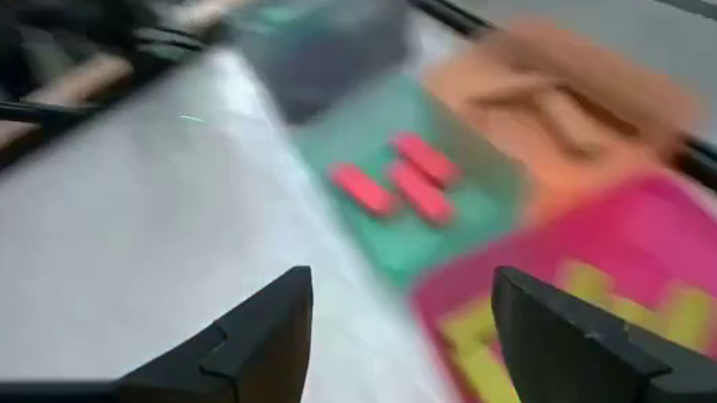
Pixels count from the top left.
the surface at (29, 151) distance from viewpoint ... 646 millimeters
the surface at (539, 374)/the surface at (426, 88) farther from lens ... the surface at (426, 88)
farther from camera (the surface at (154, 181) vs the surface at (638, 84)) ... the surface at (154, 181)
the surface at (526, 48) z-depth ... 413 millimeters
